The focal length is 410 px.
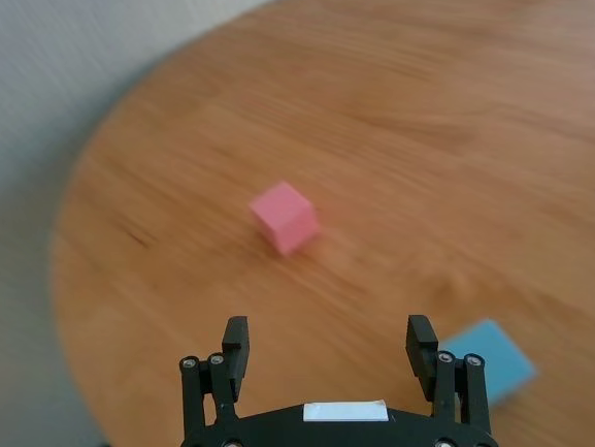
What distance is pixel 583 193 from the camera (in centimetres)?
26.5

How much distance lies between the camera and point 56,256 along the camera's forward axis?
30.9 centimetres

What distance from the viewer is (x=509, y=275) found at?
24.0 centimetres

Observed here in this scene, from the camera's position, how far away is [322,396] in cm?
21.6

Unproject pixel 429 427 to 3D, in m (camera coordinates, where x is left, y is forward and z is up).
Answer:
(-0.033, 0.100, -0.051)

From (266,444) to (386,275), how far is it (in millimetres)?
170

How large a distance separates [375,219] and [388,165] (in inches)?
2.06

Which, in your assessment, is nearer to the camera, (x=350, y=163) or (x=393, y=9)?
(x=350, y=163)

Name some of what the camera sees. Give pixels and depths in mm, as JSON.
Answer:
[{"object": "pink block", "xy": [286, 218], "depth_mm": 255}]

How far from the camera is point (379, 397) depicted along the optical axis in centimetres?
21.1

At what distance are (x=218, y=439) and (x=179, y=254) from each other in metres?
0.205

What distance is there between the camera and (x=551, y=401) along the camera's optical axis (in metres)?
0.197

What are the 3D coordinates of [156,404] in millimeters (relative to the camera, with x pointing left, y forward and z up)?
(80, 229, -102)

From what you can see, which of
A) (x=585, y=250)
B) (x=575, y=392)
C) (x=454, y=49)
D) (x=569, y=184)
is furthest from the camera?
(x=454, y=49)

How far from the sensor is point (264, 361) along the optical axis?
0.766 ft

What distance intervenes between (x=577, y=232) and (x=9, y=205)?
0.567 metres

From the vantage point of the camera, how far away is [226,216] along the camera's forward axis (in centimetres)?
30.6

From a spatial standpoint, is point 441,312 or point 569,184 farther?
point 569,184
